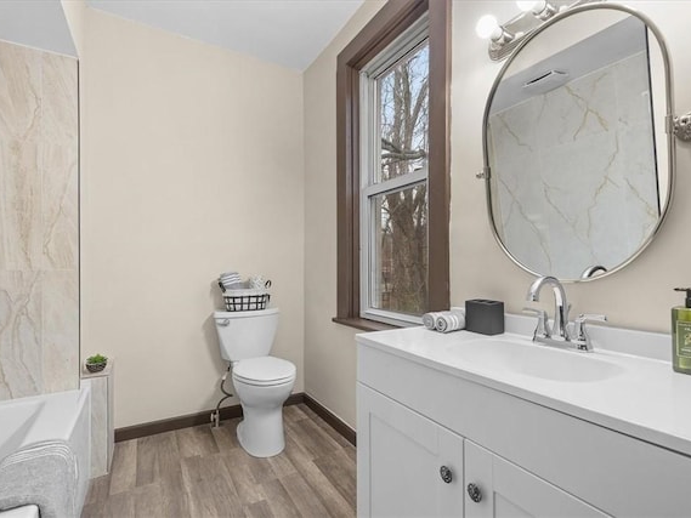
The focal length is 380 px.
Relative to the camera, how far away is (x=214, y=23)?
87.7 inches

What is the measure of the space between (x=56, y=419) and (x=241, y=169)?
1641 millimetres

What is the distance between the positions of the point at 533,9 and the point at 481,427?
1234 millimetres

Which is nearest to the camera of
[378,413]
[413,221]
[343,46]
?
[378,413]

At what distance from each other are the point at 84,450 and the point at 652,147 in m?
2.31

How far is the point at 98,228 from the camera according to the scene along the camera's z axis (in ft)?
7.04

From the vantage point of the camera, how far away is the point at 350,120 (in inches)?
87.7

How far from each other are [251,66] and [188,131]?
64cm

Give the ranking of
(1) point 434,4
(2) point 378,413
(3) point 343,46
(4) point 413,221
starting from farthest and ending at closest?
(3) point 343,46 > (4) point 413,221 > (1) point 434,4 > (2) point 378,413

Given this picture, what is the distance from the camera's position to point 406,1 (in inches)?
68.5

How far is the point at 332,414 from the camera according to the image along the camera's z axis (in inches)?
91.3

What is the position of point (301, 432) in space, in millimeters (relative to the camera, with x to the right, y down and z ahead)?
(-255, 1020, 2245)

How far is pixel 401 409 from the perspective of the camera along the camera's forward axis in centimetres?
107

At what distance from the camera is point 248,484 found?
173 centimetres

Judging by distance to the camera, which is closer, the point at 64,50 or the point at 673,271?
the point at 673,271

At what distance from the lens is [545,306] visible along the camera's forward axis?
1.15 meters

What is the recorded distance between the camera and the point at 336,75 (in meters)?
2.30

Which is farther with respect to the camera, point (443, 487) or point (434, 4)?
point (434, 4)

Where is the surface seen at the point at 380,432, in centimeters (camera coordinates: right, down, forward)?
(11, 53, 116)

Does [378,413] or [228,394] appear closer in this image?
[378,413]

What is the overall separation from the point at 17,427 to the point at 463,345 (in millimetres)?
1837

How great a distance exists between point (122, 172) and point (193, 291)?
2.59 ft

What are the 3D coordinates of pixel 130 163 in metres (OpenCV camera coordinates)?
(-1.23, -0.55, 2.22)
